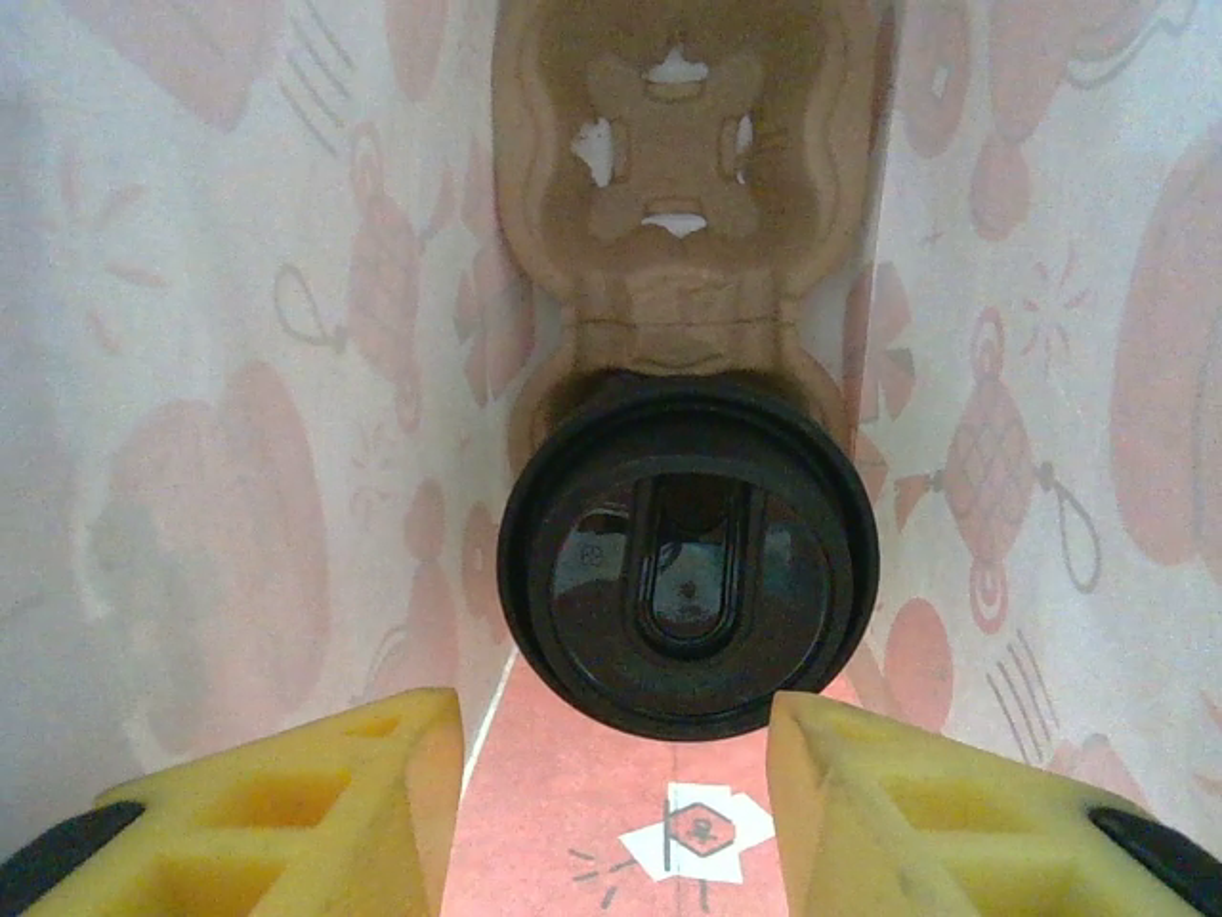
How far does the camera sit from the black lid, in millimeters? -> 166
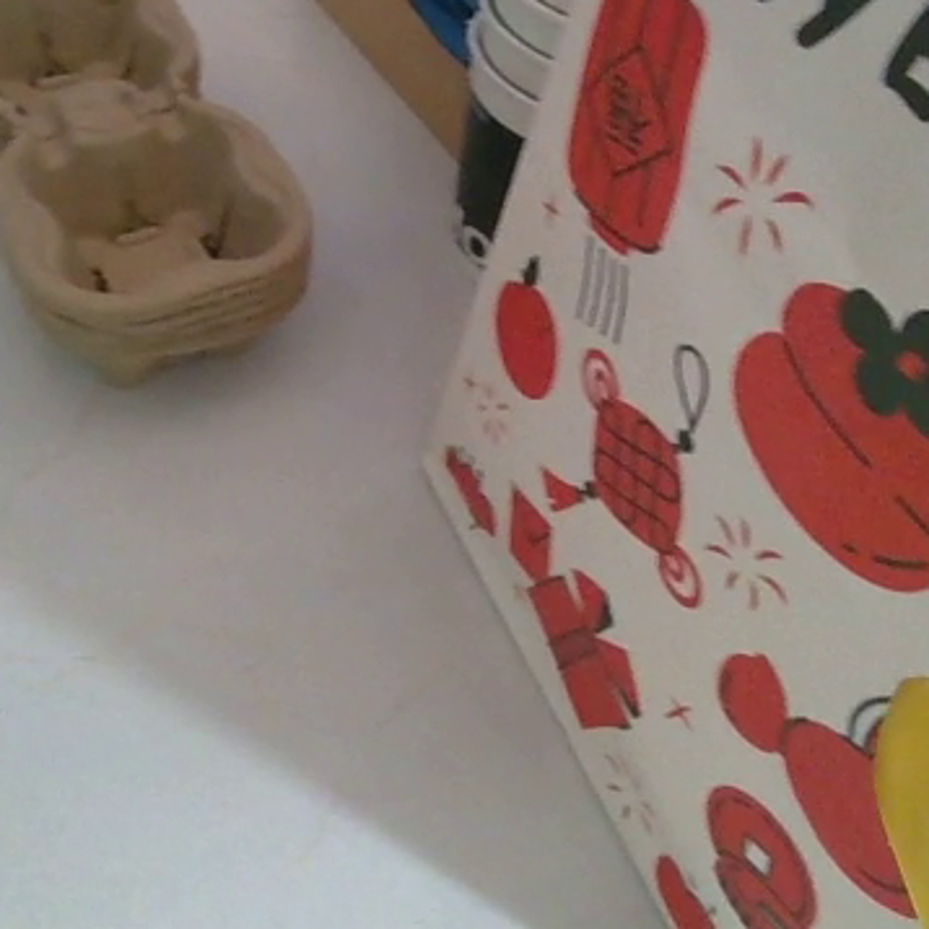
How far does the camera sit from the white bag, in millimeters? -> 194
